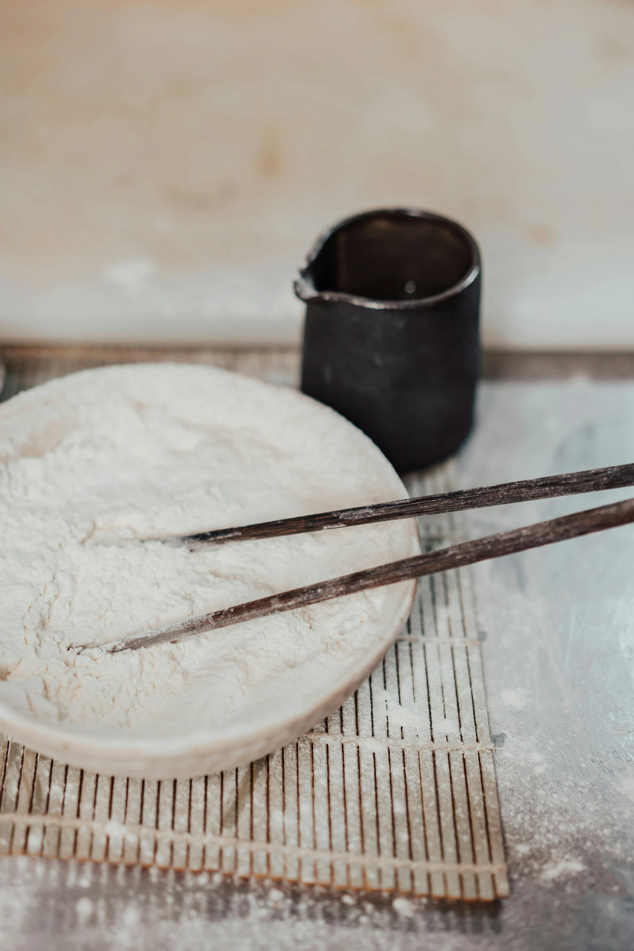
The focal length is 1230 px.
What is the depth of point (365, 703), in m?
0.466
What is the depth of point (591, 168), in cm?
63.6
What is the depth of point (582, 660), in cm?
48.6
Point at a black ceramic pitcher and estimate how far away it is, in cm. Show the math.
Pixel: (395, 330)
Edge pixels: (380, 210), (412, 469)
Size in the image = sqrt((412 - 380)^2 + (469 - 210)^2) = 261 px
True size ≈ 11.0 cm
Depth = focal length * true size / size in the image = 1230 * 11.0 / 261 = 51.8 cm
